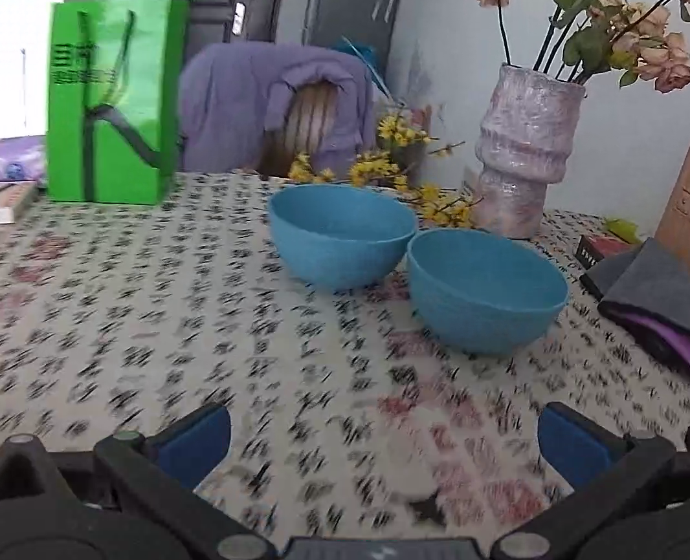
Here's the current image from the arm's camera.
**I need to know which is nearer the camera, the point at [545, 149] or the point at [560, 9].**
The point at [560, 9]

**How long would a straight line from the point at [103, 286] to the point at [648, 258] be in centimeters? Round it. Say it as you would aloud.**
Sixty-three centimetres

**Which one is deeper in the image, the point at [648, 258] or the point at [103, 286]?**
The point at [648, 258]

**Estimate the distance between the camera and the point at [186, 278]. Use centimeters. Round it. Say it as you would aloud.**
Forty-seven centimetres

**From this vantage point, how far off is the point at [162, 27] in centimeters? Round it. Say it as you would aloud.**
Fifty-one centimetres

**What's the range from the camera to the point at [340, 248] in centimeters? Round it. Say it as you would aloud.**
Forty-two centimetres

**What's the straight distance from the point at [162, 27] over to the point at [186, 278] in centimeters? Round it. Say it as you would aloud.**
Thirty-two centimetres

